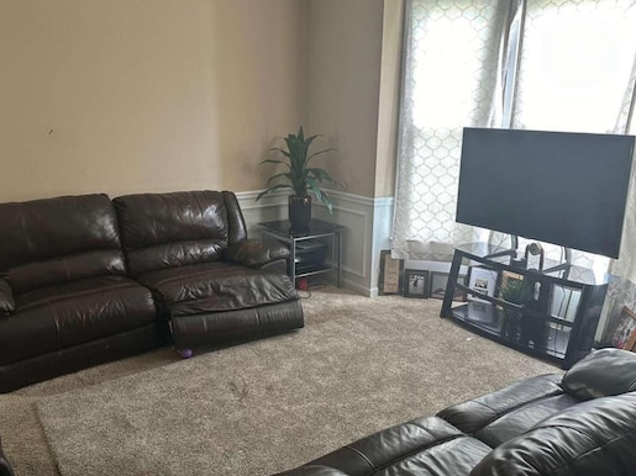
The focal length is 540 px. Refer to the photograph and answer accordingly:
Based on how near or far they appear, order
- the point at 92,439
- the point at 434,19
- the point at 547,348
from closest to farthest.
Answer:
the point at 92,439
the point at 547,348
the point at 434,19

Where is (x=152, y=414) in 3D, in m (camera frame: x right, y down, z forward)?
(-0.84, 0.90, 2.68)

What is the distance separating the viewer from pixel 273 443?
98.0 inches

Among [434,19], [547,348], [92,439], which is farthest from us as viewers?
[434,19]

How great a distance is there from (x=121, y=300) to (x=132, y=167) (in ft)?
4.46

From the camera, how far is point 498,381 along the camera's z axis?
316 cm

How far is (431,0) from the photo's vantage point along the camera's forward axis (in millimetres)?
4171

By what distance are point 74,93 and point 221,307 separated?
192cm

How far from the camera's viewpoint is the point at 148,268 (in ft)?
12.4

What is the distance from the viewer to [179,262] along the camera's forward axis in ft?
12.8

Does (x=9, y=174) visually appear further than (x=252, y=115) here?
No

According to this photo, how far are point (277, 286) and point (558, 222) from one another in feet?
6.11

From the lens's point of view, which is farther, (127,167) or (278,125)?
(278,125)

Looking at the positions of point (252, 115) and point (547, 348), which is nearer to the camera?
point (547, 348)

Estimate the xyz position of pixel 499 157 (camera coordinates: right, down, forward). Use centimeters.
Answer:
(126, -56, 378)

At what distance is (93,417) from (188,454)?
606mm

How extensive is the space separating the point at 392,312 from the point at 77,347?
2.29 m

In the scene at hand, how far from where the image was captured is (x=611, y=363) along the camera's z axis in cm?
212

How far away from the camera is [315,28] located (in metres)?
4.83

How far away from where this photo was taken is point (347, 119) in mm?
4617

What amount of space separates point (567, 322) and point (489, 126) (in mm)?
1563

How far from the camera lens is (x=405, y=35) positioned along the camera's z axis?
427 cm

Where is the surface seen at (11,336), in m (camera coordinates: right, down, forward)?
(-1.64, 0.52, 2.82)
